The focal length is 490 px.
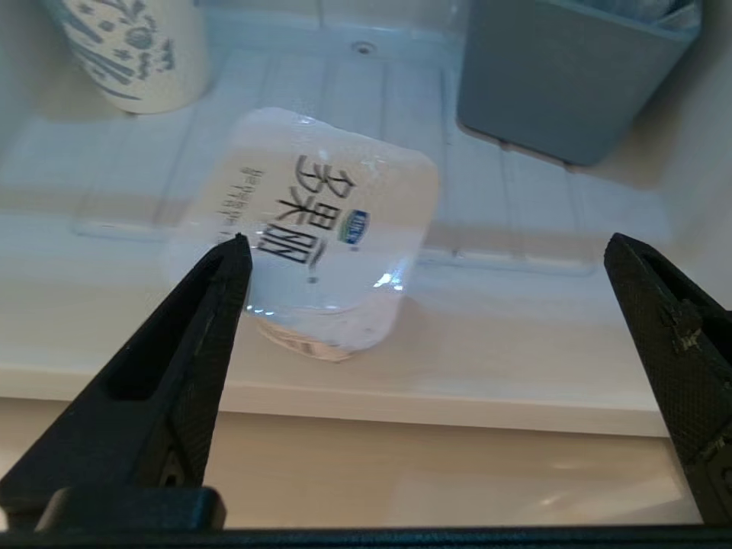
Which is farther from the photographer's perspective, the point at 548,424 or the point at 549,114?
the point at 549,114

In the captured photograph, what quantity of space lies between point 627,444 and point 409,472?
0.320 feet

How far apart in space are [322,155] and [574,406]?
120 millimetres

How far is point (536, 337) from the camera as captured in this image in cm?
17.9

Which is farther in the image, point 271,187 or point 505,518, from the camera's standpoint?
point 505,518

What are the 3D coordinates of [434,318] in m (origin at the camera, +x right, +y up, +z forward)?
(0.025, -0.016, 0.181)

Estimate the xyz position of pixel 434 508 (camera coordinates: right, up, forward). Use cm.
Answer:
(2.7, -9.3, 19.3)

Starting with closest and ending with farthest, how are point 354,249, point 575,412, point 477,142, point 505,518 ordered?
point 354,249 → point 575,412 → point 505,518 → point 477,142

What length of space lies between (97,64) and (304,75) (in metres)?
0.090

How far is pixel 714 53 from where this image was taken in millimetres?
185

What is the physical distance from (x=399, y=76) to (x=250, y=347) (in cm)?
15.7

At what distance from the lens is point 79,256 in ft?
0.623

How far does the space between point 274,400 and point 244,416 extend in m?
0.042

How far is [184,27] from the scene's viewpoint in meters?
0.211

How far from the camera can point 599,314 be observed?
7.28 inches

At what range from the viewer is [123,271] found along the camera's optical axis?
187 millimetres

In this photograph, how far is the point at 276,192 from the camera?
0.425 ft

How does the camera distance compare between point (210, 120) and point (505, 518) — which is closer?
point (505, 518)

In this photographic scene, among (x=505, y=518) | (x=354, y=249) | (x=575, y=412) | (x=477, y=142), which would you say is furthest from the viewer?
(x=477, y=142)

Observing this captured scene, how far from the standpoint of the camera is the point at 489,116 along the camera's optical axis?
22.2 cm

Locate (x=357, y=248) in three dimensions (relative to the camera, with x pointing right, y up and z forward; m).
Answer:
(-0.002, 0.006, 0.122)

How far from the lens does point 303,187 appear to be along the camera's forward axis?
130 mm

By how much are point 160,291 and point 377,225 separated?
105 millimetres
